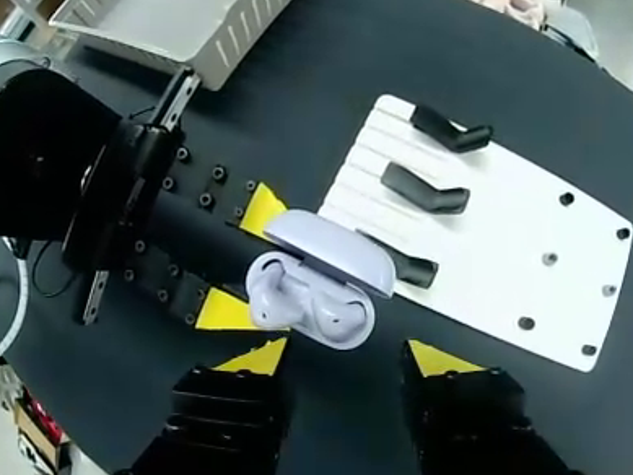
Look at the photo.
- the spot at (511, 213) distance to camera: 10.4 inches
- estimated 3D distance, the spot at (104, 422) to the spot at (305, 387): 9.7 inches
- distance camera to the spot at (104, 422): 11.5 inches
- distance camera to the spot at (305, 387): 10.8 inches
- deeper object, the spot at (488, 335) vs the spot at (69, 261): the spot at (488, 335)
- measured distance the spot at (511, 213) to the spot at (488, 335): 4.3 inches
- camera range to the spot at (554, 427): 9.2 inches
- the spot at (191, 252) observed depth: 12.0 inches
